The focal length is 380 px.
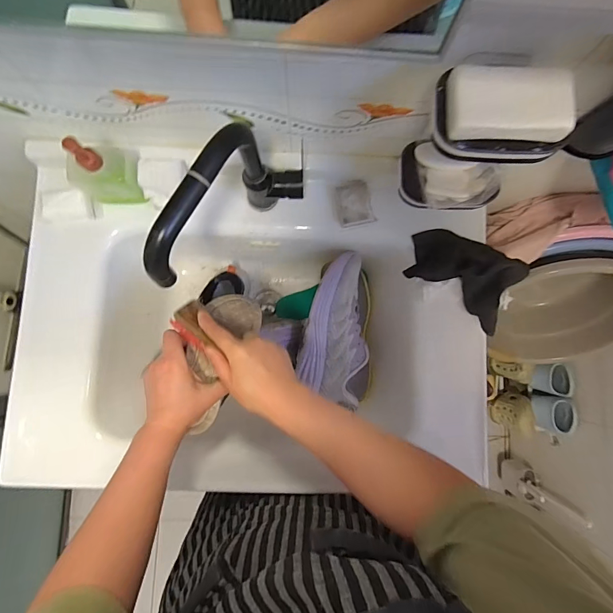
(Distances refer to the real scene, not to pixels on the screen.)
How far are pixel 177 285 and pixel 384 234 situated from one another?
1.263ft

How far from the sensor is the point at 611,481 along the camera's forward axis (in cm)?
94.8

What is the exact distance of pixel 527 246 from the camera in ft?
2.21

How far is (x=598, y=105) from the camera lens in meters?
0.41

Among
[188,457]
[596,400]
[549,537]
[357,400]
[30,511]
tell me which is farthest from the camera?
[30,511]

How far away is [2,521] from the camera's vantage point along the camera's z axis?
105.6cm

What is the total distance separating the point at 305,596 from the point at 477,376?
0.40 meters

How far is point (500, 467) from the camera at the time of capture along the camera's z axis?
1332mm

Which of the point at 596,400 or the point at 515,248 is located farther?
the point at 596,400

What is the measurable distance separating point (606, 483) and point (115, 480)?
1156 millimetres

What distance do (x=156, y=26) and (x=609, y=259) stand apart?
3.023 ft

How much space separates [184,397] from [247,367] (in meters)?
0.09

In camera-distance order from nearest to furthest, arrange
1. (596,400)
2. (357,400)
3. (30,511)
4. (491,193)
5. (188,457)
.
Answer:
(491,193) → (188,457) → (357,400) → (596,400) → (30,511)

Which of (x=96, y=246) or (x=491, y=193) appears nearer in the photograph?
(x=491, y=193)

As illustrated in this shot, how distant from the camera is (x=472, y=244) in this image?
57.9 cm

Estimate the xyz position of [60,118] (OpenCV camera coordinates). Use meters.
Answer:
(-0.330, -0.253, 0.511)

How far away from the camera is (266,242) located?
0.63 metres

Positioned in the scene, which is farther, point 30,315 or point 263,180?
point 30,315

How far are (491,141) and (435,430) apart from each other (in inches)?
16.06

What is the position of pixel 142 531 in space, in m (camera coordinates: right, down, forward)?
(-0.164, 0.226, 0.392)

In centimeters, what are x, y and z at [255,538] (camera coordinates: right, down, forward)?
(-5.7, 26.1, 43.3)

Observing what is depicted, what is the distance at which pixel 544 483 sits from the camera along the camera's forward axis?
1.19 metres

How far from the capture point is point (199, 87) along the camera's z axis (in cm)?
76.4
